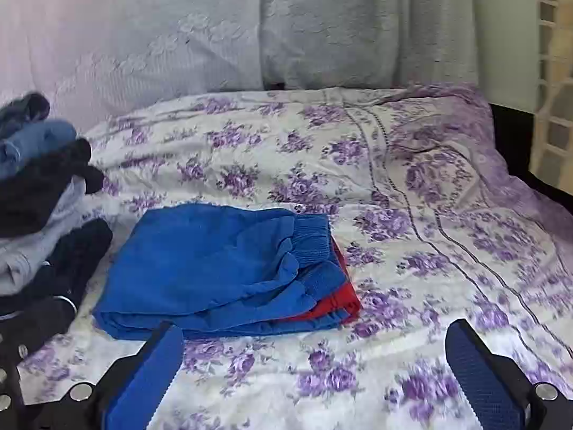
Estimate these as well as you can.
A string stretched from the bedsheet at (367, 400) to the thick elastic waistband at (314, 241) would measure 132 millimeters.
A grasp on the thick elastic waistband requires a jaw opening of about 31 millimeters.
